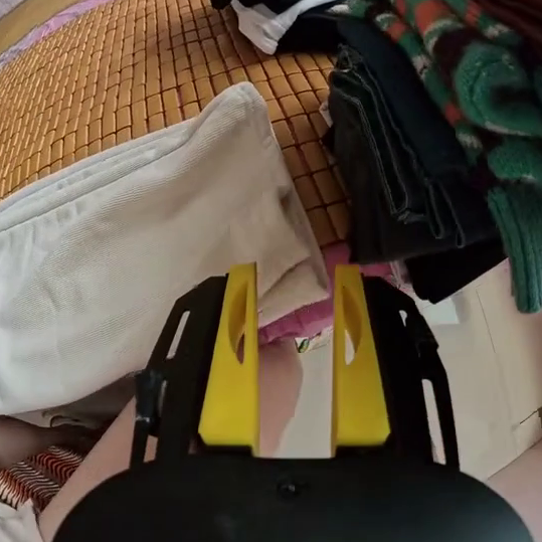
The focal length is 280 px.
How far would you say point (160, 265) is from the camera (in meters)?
0.24

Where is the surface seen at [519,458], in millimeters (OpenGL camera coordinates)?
(820, -646, -580)

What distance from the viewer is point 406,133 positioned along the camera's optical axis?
148mm

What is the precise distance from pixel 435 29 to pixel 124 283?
0.30m

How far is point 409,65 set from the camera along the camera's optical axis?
0.15 meters

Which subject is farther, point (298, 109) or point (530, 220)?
point (298, 109)

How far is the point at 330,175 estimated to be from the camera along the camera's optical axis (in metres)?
0.26

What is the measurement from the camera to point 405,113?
0.14m

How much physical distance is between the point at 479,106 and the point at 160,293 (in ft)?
0.85

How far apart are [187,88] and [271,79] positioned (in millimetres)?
108

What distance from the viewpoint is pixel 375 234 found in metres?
0.19

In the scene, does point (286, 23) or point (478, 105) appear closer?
point (478, 105)

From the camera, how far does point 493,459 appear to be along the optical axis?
601 mm

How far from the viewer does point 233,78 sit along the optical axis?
305 millimetres

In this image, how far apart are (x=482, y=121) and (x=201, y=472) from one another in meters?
0.16

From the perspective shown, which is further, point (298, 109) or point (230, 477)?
point (298, 109)

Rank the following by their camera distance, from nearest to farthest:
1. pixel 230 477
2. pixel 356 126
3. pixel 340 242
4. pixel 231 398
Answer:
1. pixel 230 477
2. pixel 231 398
3. pixel 356 126
4. pixel 340 242

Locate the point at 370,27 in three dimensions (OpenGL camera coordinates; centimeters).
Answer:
(7.6, 19.9, -16.8)

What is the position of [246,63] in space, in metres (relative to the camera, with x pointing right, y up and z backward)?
(-0.037, 0.269, -0.310)

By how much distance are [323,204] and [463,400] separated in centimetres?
80.1

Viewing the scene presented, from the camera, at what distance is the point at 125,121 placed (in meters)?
0.31

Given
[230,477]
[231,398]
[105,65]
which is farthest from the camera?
[105,65]

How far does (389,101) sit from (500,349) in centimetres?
89.8
